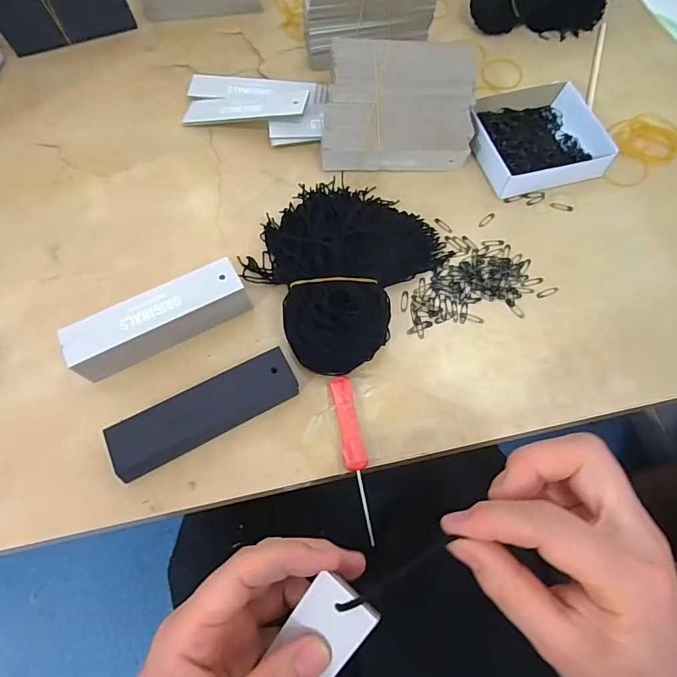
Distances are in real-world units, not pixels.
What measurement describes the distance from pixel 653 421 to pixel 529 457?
3.404 ft

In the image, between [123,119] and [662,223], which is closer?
[662,223]

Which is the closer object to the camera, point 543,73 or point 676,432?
point 543,73

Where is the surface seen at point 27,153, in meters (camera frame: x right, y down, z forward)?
(-0.292, -0.174, 0.412)

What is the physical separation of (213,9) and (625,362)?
1.814 ft

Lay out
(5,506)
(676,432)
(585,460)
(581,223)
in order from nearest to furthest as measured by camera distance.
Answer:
(585,460), (5,506), (581,223), (676,432)

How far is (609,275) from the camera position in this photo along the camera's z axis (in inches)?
14.24

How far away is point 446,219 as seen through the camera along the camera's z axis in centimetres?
38.7

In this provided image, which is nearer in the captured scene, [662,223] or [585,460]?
[585,460]

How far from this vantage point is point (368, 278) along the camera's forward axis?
33.1 centimetres

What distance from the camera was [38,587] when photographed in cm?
90.7

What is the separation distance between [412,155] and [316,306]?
0.634 feet

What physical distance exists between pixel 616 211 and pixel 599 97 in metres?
0.163

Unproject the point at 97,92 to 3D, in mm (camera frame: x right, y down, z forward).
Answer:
(-249, -254, 453)

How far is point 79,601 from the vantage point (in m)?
0.904

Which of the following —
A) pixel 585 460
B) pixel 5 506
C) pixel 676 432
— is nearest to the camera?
pixel 585 460

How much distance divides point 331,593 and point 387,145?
34.9 centimetres

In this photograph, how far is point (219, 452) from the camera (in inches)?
11.90

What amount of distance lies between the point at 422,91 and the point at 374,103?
1.85 inches

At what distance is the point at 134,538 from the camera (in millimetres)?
930

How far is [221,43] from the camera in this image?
0.487 metres

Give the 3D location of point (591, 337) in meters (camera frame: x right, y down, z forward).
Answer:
(0.195, -0.001, 0.339)

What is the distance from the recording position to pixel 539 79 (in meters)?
0.464
